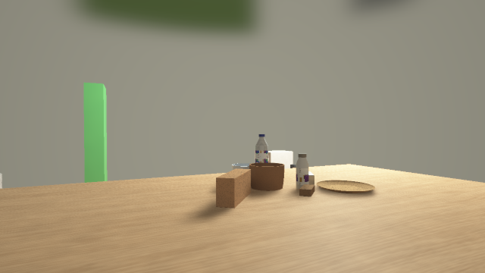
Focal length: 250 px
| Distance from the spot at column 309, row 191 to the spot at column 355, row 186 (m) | 0.26 meters |
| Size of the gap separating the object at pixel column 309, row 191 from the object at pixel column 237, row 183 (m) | 0.16 meters |
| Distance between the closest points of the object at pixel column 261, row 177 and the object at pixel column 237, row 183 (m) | 0.04 meters |
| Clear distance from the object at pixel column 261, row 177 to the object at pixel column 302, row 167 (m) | 0.04 meters |
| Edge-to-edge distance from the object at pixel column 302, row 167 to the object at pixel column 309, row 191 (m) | 0.02 meters |
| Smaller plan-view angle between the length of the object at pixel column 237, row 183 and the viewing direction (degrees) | 16 deg |
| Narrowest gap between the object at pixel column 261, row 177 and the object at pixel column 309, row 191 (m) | 0.07 meters |
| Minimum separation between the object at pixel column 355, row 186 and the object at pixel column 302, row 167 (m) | 0.03 meters |
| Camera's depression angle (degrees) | 1 deg |
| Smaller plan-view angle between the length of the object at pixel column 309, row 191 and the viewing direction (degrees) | 24 deg |
